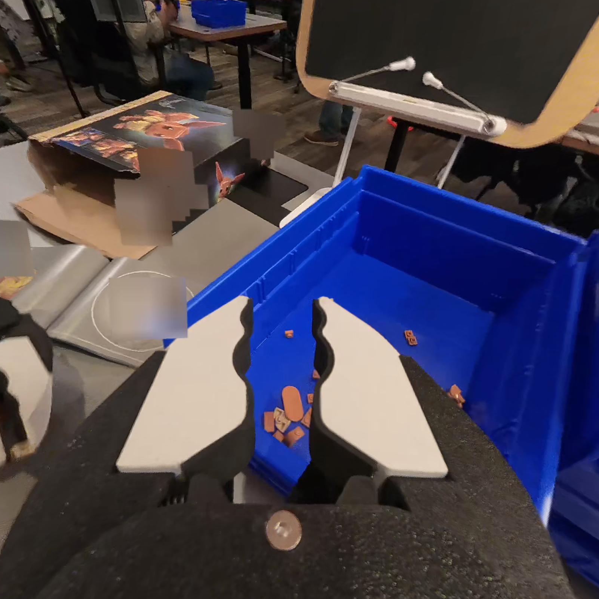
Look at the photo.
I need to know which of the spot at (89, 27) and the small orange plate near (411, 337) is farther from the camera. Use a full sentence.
When the spot at (89, 27) and the small orange plate near (411, 337) are compared by camera distance, the farther is the spot at (89, 27).
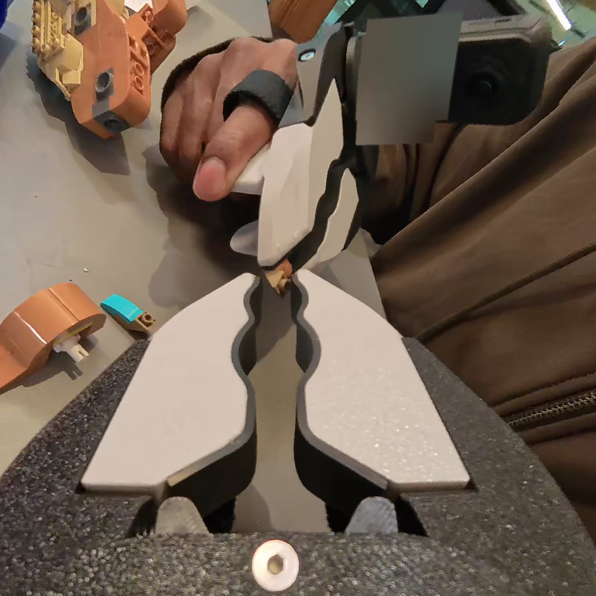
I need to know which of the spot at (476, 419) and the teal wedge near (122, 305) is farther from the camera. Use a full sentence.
When the spot at (476, 419) and the teal wedge near (122, 305) are compared by camera distance, the farther is the teal wedge near (122, 305).
